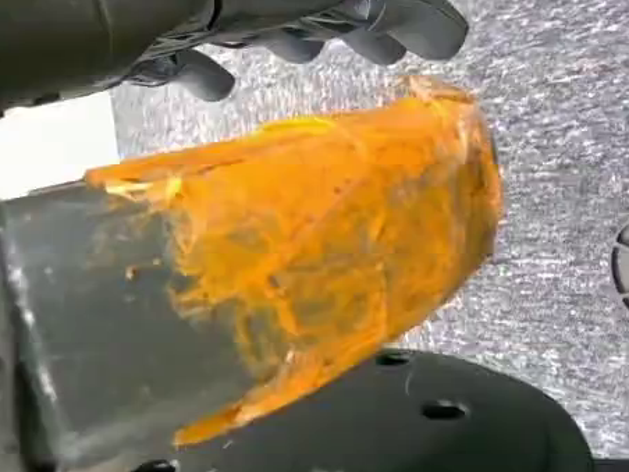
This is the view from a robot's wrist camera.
Assess if point 610,241 is at a larger distance from the camera than point 484,345. -> no
Assess if point 416,444 is at a larger distance from the camera than point 521,294. -> no
Assess if point 426,422 is at a larger distance from the camera than point 565,3. -> no
Along the viewing direction, how far away is point 528,34? -> roughly 22.1 inches
